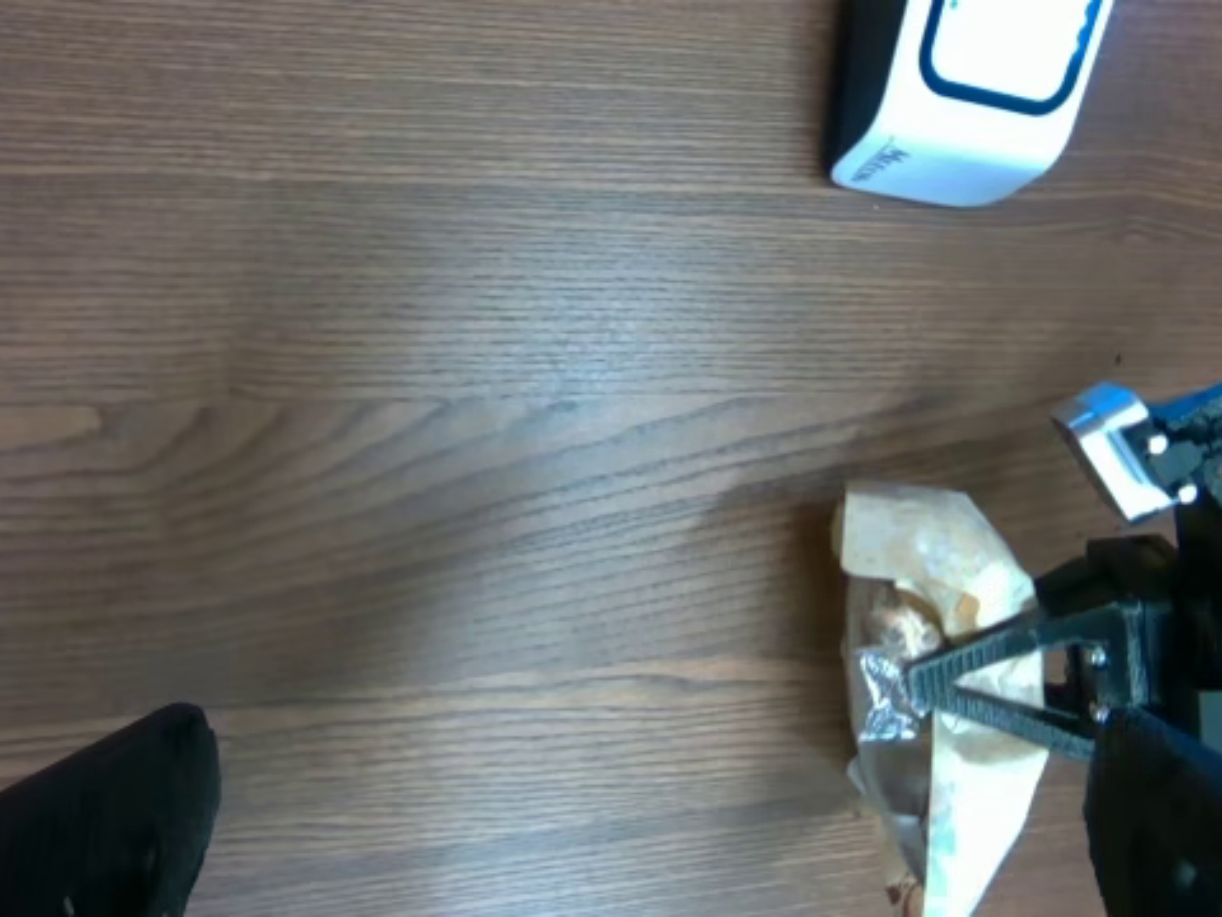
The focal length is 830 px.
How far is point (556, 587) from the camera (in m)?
0.366
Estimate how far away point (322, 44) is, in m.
0.331
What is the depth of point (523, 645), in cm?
36.4
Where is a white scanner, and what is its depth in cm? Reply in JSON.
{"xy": [961, 67], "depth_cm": 32.4}
